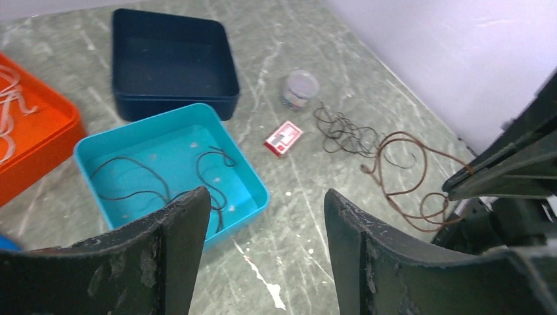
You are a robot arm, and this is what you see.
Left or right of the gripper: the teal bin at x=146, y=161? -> left
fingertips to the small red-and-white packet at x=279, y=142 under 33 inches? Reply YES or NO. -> YES
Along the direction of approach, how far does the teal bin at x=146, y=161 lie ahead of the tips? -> 169 millimetres
